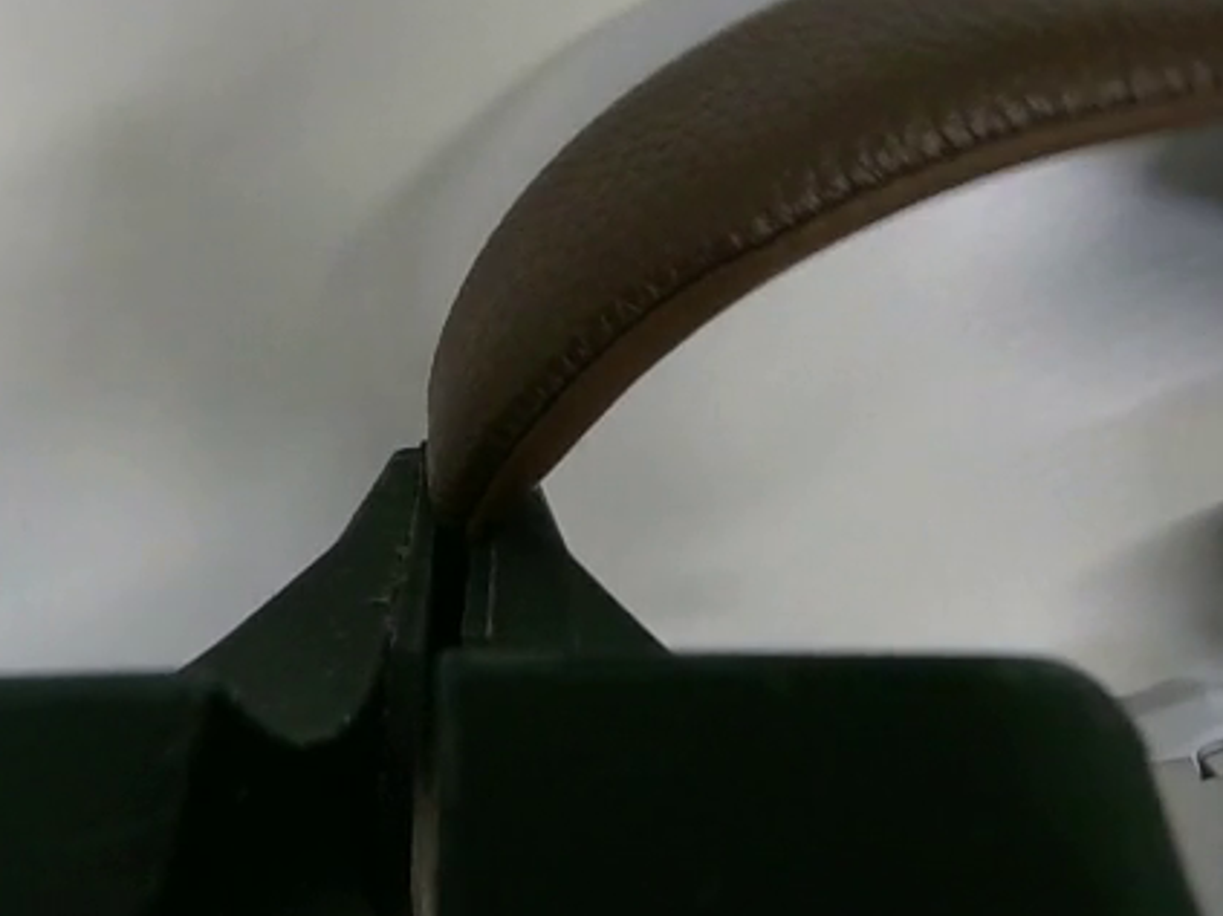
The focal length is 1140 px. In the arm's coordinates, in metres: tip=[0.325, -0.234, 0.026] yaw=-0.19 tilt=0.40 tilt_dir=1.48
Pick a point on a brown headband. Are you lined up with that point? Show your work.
Brown headband: pixel (926, 73)
Where the gripper would land: (481, 404)
Gap right in the picture: about 0.041 m
Gap up in the picture: about 0.061 m
Picture right, in the arm's axes = (cos(yaw), sin(yaw)) = (cos(-0.19), sin(-0.19)) = (0.982, -0.189)
Picture up, in the arm's axes = (-sin(yaw), cos(yaw)) = (0.189, 0.982)
Move = gap right * picture right + gap up * picture up = 0.041 * (0.982, -0.189) + 0.061 * (0.189, 0.982) = (0.052, 0.052) m
Target = tip + move = (0.325, -0.234) + (0.052, 0.052) = (0.377, -0.182) m
Length of the move = sqrt(0.052^2 + 0.052^2) = 0.074 m
Lined up (within 0.02 m)? 0.074 >= 0.02, so no
